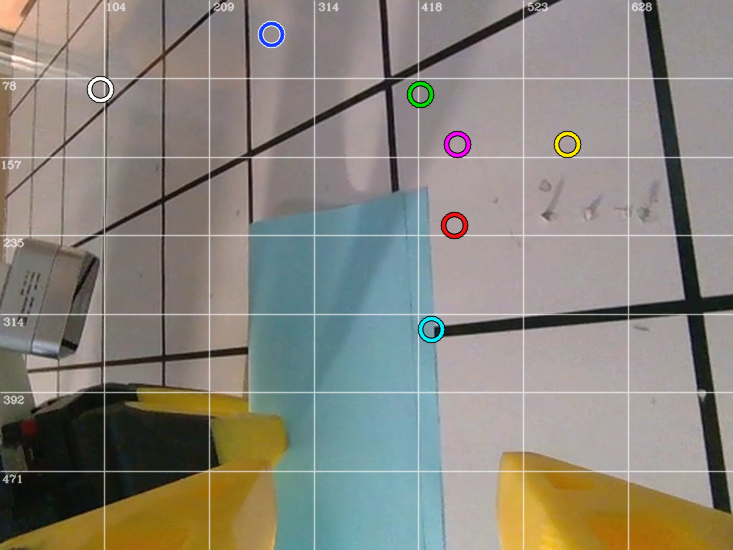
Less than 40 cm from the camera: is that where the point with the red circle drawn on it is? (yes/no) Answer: Yes.
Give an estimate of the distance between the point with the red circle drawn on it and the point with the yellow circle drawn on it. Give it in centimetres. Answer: Approximately 4.7 cm.
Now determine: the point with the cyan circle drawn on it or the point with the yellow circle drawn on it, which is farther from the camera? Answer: The point with the cyan circle drawn on it.
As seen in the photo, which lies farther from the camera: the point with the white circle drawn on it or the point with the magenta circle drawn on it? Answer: The point with the white circle drawn on it.
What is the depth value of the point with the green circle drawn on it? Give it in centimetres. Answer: Approximately 22.0 cm.
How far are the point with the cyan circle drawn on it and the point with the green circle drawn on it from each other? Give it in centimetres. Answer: Approximately 8.8 cm.
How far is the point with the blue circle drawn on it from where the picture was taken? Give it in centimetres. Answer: Approximately 29.6 cm.
